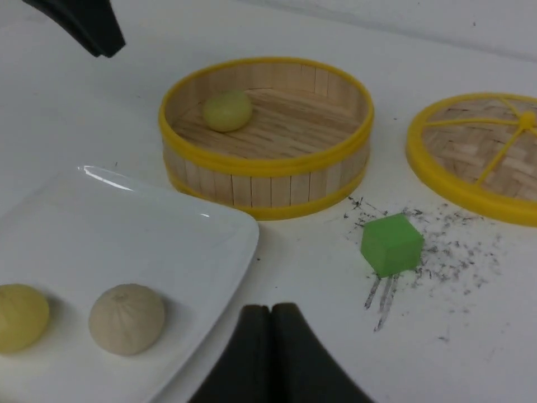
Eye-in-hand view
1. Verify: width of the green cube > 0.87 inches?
Yes.
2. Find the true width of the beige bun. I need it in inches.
2.2
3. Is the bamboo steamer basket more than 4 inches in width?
Yes.
